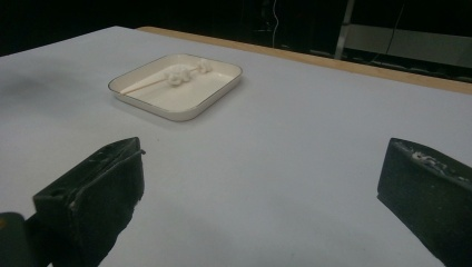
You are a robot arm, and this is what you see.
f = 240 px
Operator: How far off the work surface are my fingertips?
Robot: 9.1 cm
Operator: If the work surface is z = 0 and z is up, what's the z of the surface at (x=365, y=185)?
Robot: 0.0 cm
